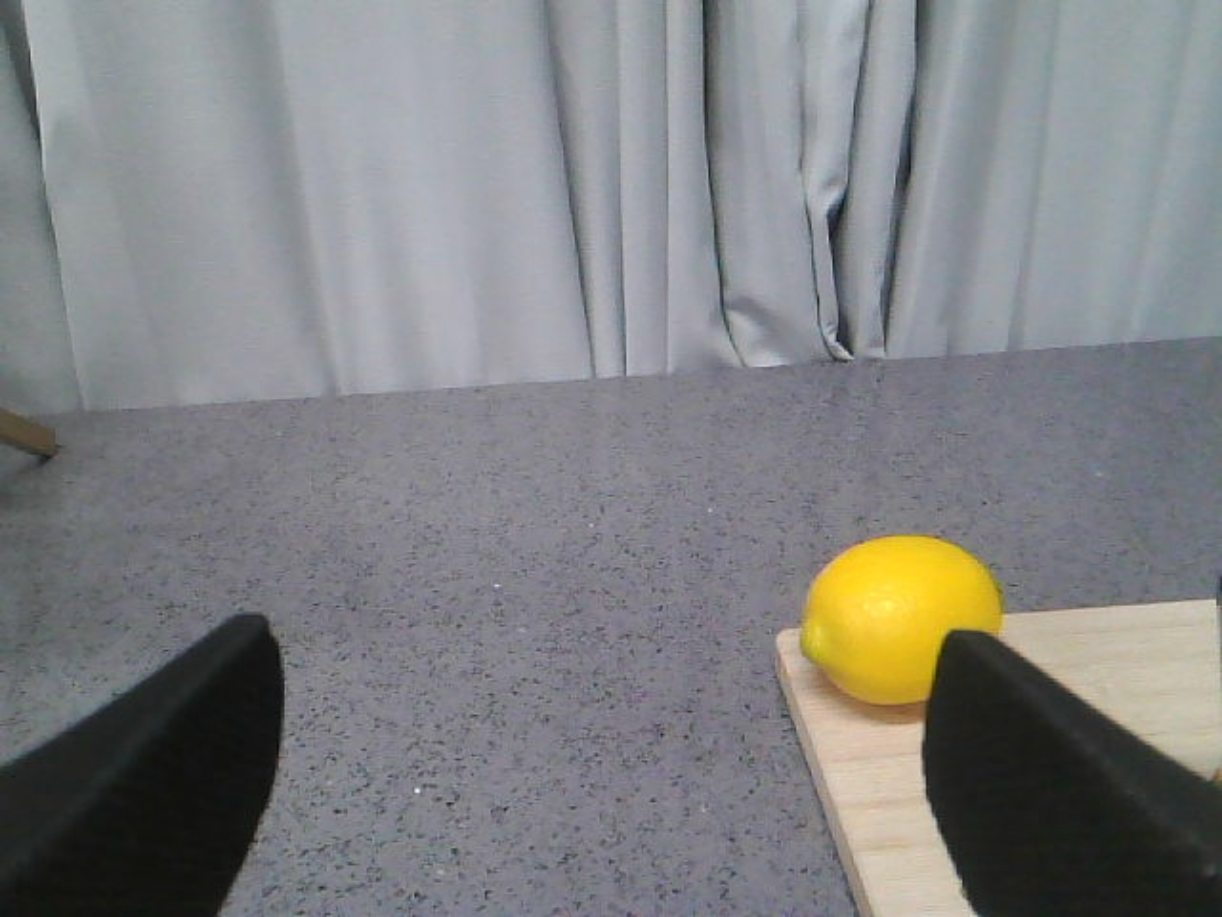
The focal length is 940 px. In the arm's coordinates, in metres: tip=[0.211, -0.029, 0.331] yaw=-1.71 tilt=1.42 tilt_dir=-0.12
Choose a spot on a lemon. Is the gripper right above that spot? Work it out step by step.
Lemon: at (884, 606)
Going straight down, the gripper lands: below the picture
Gap right in the picture ≈ 0.102 m
Gap up in the picture ≈ 0.199 m
Picture right, in the arm's axes = (cos(yaw), sin(yaw)) = (cos(-1.71), sin(-1.71)) = (-0.139, -0.990)
Picture up, in the arm's axes = (-sin(yaw), cos(yaw)) = (0.990, -0.139)
Move = gap right × picture right + gap up × picture up = 0.102 × (-0.139, -0.990) + 0.199 × (0.990, -0.139) = (0.183, -0.129) m
New position = tip + move = (0.211, -0.029) + (0.183, -0.129) = (0.394, -0.158) m
Length of the move = √(0.183² + (-0.129)²) = 0.224 m
Lined up (within 0.02 m)? 0.224 ≥ 0.02, so no
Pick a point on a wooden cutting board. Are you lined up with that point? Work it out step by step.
Wooden cutting board: at (1138, 660)
Going straight down, the gripper lands: below the picture
Gap right in the picture ≈ 0.227 m
Gap up in the picture ≈ 0.227 m
Picture right, in the arm's axes = (cos(yaw), sin(yaw)) = (cos(-1.71), sin(-1.71)) = (-0.139, -0.990)
Picture up, in the arm's axes = (-sin(yaw), cos(yaw)) = (0.990, -0.139)
Move = gap right × picture right + gap up × picture up = 0.227 × (-0.139, -0.990) + 0.227 × (0.990, -0.139) = (0.193, -0.256) m
New position = tip + move = (0.211, -0.029) + (0.193, -0.256) = (0.404, -0.285) m
Length of the move = √(0.193² + (-0.256)²) = 0.321 m
Lined up (within 0.02 m)? 0.321 ≥ 0.02, so no
